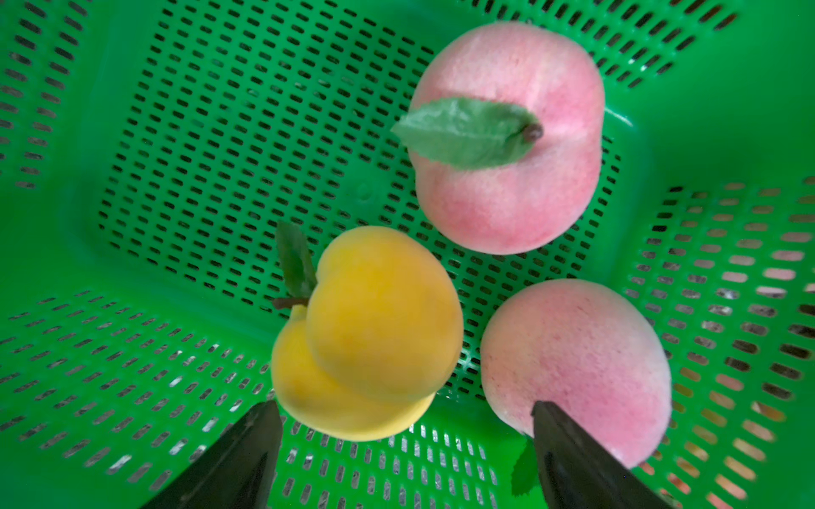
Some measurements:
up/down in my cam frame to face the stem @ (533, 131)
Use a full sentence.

Per the wrist feed, pointing the jaws at the stem @ (533, 131) needs a move up.

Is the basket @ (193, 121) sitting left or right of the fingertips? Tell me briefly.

Measured against the claw, the basket @ (193, 121) lies left.

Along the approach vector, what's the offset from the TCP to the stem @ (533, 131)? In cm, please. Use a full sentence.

Depth-wise, along the approach, the stem @ (533, 131) lies in front of the fingers by 3.5 cm.

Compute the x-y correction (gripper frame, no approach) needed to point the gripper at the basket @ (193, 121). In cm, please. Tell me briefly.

Move 11.9 cm left and 7.8 cm up.

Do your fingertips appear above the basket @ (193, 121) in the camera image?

No.

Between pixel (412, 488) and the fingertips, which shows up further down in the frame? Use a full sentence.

Pixel (412, 488) is further down in the frame.

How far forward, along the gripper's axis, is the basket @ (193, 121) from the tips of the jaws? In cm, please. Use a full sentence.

The forward distance from the fingertips along the gripper's axis to the basket @ (193, 121) is 11.3 cm.

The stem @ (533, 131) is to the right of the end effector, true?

Yes.

